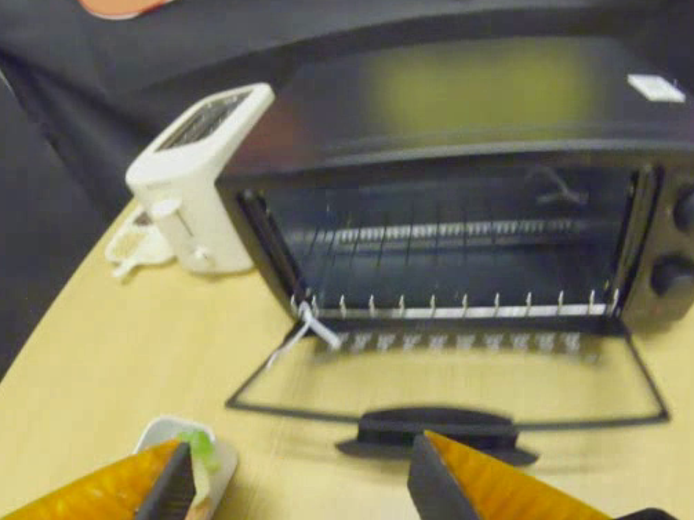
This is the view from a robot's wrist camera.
- the white toaster at x=196, y=177 depth estimate: 373mm
- Euclidean the white toaster at x=196, y=177–the surface at x=206, y=8: 407mm
- sensor-to-surface at x=130, y=502 distance: 89mm
- the surface at x=598, y=106 z-depth: 228mm
- camera-to-surface at x=316, y=21 distance: 557mm
- depth of the surface at x=469, y=349: 340mm
- the surface at x=64, y=420 to the surface at x=282, y=411 dist: 260mm
- shallower of the surface at x=64, y=420 and the surface at x=206, y=8: The surface at x=64, y=420
